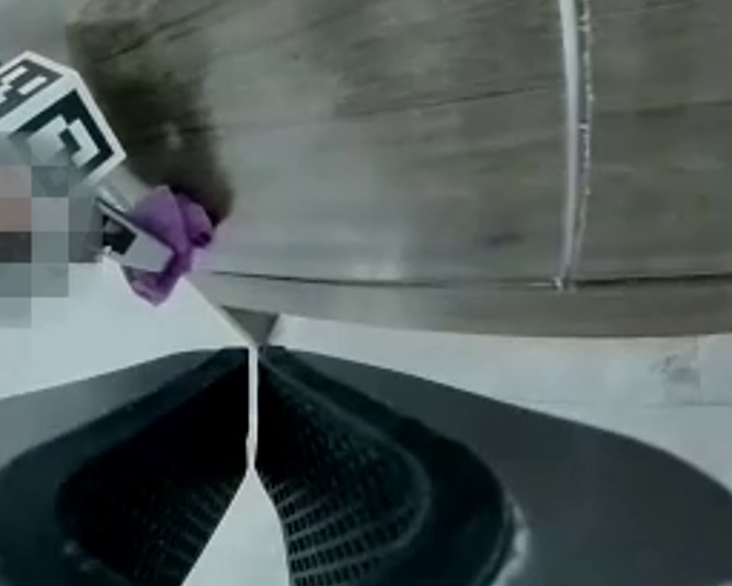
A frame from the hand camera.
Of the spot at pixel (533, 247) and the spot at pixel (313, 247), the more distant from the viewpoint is the spot at pixel (313, 247).
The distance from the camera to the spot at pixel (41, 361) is 758 millimetres.
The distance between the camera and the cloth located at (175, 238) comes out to 333 millimetres.
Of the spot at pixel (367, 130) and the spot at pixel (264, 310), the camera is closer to the spot at pixel (367, 130).
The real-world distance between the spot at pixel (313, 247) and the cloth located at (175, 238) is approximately 114 millimetres.
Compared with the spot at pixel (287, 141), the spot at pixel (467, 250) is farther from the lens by 62 millimetres.
